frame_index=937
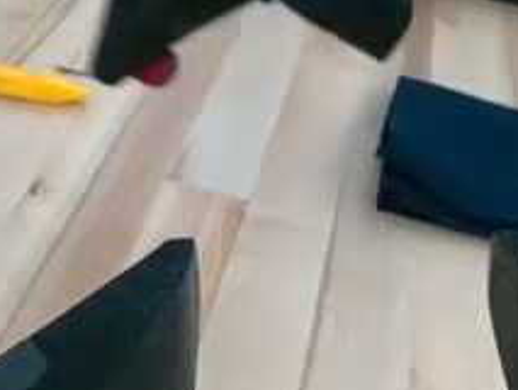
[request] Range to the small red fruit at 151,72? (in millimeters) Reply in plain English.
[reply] 340 mm.
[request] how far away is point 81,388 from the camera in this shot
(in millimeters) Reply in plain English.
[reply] That's 66 mm.
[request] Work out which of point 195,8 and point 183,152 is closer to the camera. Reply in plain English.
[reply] Point 195,8, it seems.
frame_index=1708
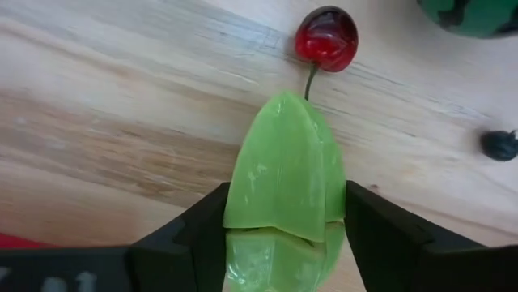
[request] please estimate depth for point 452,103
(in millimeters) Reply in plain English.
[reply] That's 127 mm.
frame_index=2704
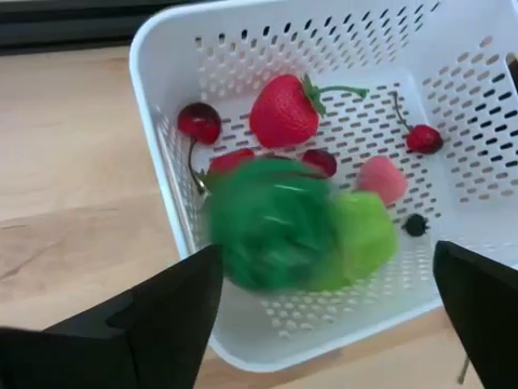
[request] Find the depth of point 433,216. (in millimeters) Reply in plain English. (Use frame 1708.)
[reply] Maybe 140 mm.
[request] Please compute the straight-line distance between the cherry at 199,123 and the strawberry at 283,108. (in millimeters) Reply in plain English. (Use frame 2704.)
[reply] Around 50 mm, point to point.
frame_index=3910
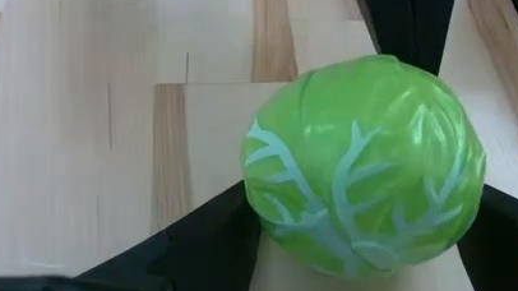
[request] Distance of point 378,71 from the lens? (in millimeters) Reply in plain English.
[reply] Somewhere near 80 mm.
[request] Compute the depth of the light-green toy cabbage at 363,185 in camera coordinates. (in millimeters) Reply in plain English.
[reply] Somewhere near 73 mm.
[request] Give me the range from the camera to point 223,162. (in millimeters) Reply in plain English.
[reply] About 122 mm from the camera.
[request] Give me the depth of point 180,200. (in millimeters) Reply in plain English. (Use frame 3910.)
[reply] Maybe 117 mm.
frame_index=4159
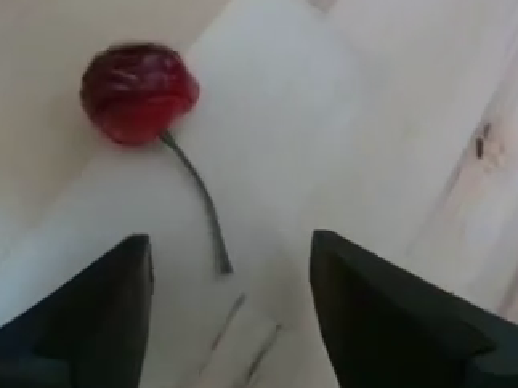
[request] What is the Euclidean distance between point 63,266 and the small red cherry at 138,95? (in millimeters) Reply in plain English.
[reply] Approximately 39 mm.
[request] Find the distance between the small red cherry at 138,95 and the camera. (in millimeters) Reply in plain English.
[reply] 98 mm from the camera.
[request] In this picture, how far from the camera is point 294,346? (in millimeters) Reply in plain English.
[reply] The depth is 117 mm.
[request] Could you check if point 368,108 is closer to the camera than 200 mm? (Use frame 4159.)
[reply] Yep
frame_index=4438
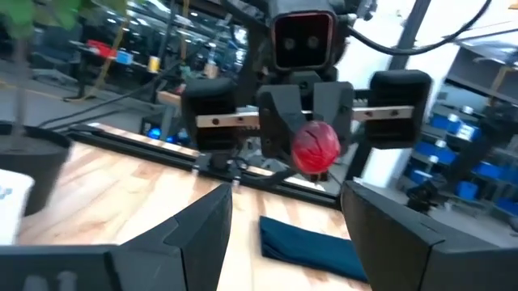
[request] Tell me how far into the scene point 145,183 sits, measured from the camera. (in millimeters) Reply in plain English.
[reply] About 552 mm.
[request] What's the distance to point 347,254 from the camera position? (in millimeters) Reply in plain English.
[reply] 497 mm from the camera.
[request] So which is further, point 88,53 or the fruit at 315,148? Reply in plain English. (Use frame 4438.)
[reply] I'd go with point 88,53.
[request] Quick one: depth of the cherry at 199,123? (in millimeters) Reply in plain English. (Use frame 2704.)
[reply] 212 mm, roughly.
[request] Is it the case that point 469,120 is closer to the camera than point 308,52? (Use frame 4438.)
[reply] Nope
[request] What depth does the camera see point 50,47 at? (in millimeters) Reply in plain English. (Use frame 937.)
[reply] About 488 mm.
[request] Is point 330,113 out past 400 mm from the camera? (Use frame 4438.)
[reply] Nope
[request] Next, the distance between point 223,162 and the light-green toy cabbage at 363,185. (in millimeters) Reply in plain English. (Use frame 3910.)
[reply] Around 57 mm.
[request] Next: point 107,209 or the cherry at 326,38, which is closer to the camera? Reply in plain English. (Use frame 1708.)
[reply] The cherry at 326,38, I think.
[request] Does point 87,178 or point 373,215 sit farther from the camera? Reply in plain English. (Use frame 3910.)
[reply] Point 87,178, it's more distant.
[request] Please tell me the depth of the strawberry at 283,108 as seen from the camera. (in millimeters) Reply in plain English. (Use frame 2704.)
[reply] That's 201 mm.
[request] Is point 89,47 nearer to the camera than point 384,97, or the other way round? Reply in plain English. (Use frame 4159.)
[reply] Point 89,47 is nearer the lens.
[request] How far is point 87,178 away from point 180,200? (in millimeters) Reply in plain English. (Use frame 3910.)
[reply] roughly 25 mm
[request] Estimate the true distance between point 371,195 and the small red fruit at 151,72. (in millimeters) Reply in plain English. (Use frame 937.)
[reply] My estimate is 146 mm.
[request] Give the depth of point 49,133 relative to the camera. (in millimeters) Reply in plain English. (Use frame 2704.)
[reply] Somewhere near 218 mm.
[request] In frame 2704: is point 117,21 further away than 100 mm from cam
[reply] Yep
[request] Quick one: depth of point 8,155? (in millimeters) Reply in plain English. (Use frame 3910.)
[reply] That's 118 mm.
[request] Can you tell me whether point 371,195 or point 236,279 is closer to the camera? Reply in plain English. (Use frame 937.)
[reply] That's point 236,279.
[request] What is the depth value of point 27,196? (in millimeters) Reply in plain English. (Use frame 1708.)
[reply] 116 mm or so.
